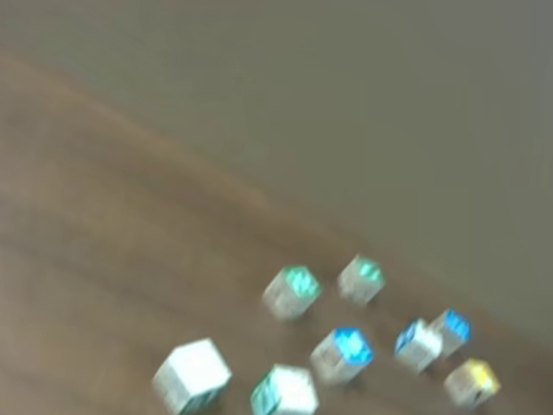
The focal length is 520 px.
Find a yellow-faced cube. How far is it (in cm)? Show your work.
Location: (472, 382)
Edge pixels: (450, 398), (491, 370)
Size in the image = sqrt((491 - 450)^2 + (398 - 370)^2) = 50 px
Actual size ≈ 4.8 cm
Distance = focal length * actual size / size in the image = 520 * 4.8 / 50 = 49.9 cm
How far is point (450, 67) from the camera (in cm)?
48.7
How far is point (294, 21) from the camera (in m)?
0.470
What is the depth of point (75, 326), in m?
0.323
